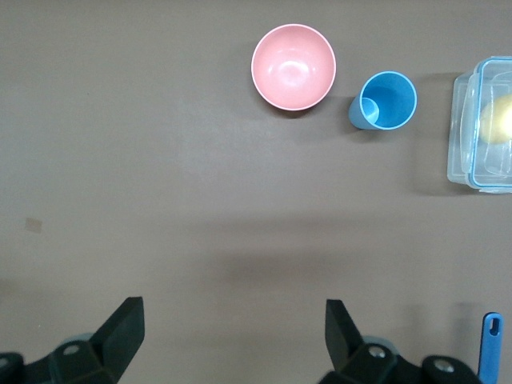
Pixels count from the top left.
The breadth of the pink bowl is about 5 inches.
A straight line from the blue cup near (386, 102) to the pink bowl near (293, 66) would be 7 inches long.
